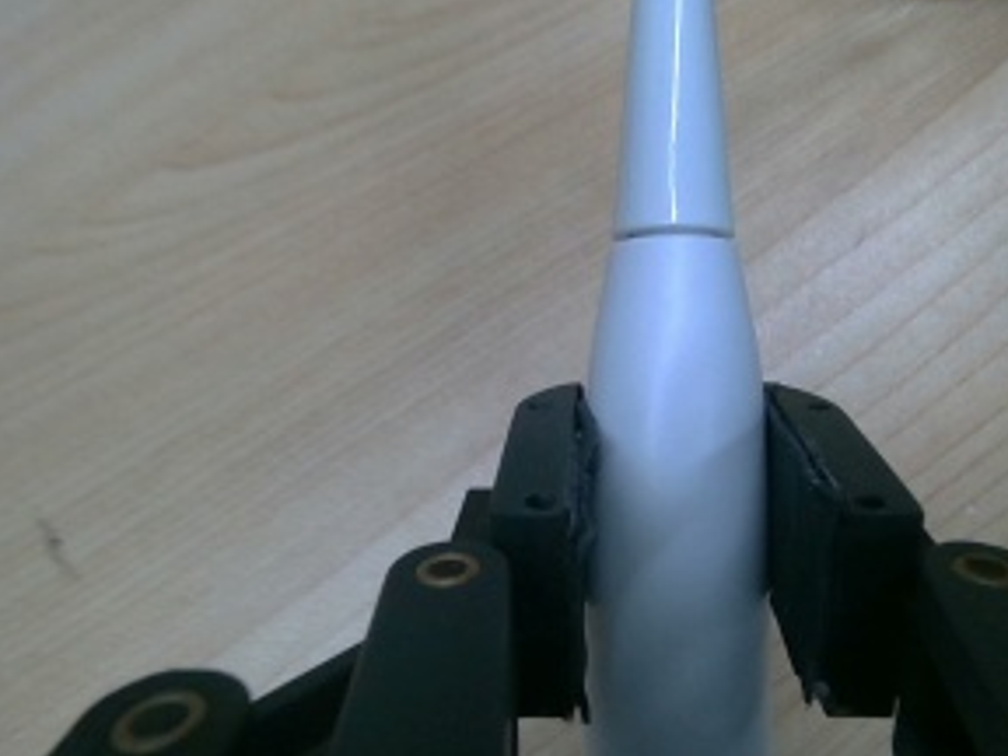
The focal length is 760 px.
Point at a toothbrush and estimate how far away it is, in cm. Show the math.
Position in the image: (670, 421)
Opposite edges: (588, 407), (760, 405)
Span in pixels = √((760 − 588)² + (407 − 405)²) = 172 px
Physical span ≈ 2.1 cm
Distance from the camera = focal length × physical span ÷ span in pixels = 760 × 2.1 ÷ 172 = 9.3 cm
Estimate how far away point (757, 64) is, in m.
0.17
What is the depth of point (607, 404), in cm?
9.3
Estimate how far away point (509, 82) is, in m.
0.18
